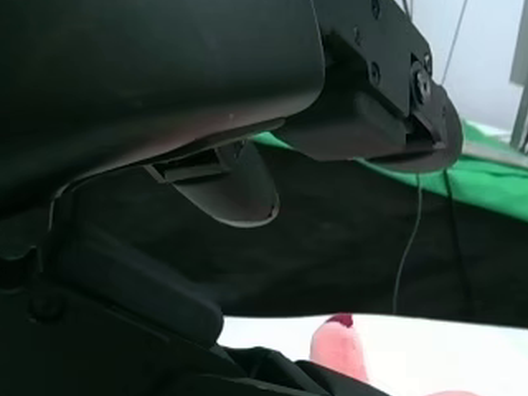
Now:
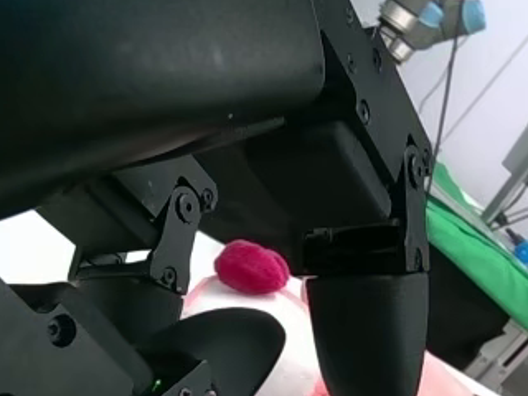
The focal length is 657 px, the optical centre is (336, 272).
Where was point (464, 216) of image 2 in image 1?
[492, 157]
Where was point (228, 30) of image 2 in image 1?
moved
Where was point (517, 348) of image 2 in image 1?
out of view
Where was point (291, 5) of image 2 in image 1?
on the gripper
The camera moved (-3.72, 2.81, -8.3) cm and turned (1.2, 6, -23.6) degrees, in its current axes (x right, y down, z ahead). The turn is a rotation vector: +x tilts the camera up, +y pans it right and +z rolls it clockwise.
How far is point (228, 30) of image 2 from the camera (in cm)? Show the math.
In image 1: it moved, so can't triangulate
Depth by eye: about 7.6 cm
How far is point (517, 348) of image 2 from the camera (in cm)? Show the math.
In image 1: out of view, so can't triangulate
Depth by eye: about 111.3 cm
